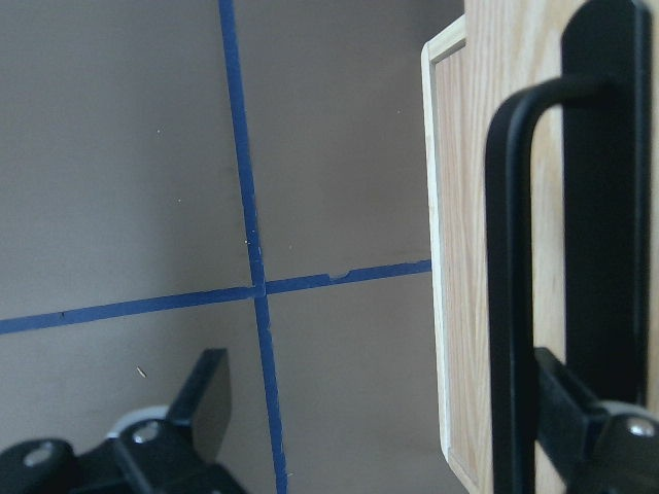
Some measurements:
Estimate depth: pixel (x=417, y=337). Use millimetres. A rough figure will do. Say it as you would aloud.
three hundred eighty-five millimetres

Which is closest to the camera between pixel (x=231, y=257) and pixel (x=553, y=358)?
pixel (x=553, y=358)

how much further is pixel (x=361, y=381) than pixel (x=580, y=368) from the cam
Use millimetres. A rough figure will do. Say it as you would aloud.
two hundred twenty-four millimetres

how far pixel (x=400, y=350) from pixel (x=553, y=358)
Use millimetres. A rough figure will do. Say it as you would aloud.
two hundred fifty-four millimetres

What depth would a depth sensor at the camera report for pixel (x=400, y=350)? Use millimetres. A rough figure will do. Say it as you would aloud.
three hundred eighty-four millimetres

